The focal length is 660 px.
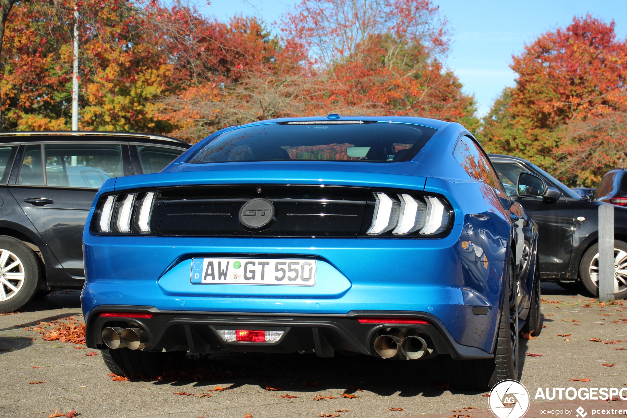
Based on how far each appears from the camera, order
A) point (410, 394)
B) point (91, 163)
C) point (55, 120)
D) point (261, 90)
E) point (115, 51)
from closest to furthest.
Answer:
point (410, 394) → point (91, 163) → point (115, 51) → point (261, 90) → point (55, 120)

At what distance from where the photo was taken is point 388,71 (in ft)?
89.7

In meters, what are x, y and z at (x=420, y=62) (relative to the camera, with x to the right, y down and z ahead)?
(5.30, -7.24, 32.73)

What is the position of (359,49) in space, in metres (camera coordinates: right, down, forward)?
(2.03, -7.05, 29.39)

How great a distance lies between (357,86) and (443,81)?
644 cm

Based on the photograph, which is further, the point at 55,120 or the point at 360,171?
the point at 55,120

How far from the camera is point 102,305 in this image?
3.37m

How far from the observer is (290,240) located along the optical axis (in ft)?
10.3

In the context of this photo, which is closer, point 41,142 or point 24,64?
point 41,142

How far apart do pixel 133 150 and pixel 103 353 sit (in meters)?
3.55

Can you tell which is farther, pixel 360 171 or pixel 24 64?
pixel 24 64

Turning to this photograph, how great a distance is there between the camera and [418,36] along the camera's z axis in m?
33.4

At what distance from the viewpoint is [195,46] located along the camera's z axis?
1232 centimetres

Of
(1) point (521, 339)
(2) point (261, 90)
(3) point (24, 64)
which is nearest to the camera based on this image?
(1) point (521, 339)

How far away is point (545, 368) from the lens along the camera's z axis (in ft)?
14.7

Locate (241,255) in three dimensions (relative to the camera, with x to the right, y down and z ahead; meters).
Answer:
(-0.35, 0.22, 3.20)

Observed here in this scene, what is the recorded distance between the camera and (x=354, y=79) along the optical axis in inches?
1032

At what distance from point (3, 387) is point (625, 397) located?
360 cm

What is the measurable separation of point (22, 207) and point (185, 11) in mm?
6256

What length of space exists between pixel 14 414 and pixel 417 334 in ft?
6.85

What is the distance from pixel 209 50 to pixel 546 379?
52.1 feet

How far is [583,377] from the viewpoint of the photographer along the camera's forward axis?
4180 millimetres

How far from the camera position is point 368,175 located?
3.20m
